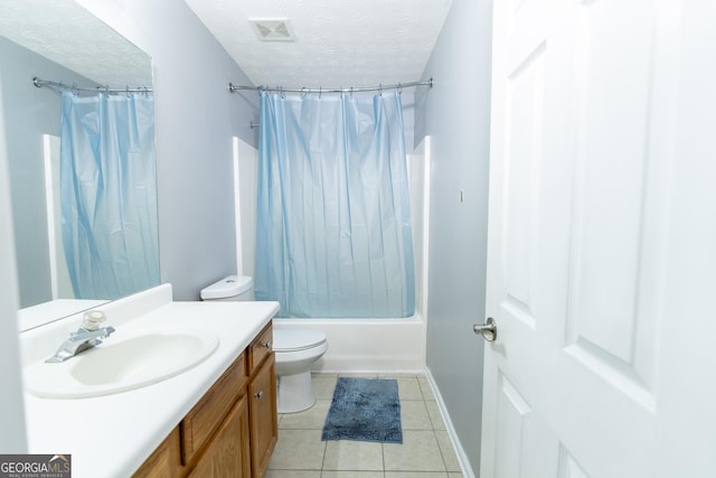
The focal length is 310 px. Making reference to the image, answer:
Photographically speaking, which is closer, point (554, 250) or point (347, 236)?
point (554, 250)

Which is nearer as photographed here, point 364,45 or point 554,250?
point 554,250

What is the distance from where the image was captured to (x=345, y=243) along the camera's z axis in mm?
2453

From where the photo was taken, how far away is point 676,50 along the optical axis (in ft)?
1.23

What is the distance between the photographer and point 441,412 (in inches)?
76.1

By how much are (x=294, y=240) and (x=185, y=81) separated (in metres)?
1.25

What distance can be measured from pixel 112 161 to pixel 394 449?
74.4 inches

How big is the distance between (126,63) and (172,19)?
1.58ft

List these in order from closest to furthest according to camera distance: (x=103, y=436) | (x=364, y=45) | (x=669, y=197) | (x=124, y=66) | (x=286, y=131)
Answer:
(x=669, y=197) → (x=103, y=436) → (x=124, y=66) → (x=364, y=45) → (x=286, y=131)

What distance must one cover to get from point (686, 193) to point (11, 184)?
1.40 meters

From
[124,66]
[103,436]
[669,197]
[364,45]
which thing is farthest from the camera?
[364,45]

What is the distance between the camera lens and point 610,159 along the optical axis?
0.48m

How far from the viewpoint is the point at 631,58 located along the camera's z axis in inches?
17.3

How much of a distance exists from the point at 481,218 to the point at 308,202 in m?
1.47

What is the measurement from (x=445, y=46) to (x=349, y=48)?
2.12ft

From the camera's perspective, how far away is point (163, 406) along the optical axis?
67cm

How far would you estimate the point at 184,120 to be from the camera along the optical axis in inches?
63.1

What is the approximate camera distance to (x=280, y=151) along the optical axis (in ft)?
7.76

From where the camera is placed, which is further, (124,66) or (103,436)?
(124,66)

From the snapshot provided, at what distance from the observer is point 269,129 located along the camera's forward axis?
2.37 m

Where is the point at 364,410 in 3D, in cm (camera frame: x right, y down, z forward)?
(4, 110, 198)

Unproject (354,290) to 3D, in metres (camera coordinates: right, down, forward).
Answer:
(-0.03, 0.42, 2.51)

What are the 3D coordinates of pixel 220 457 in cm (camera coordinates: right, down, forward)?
(-42, 67, 95)
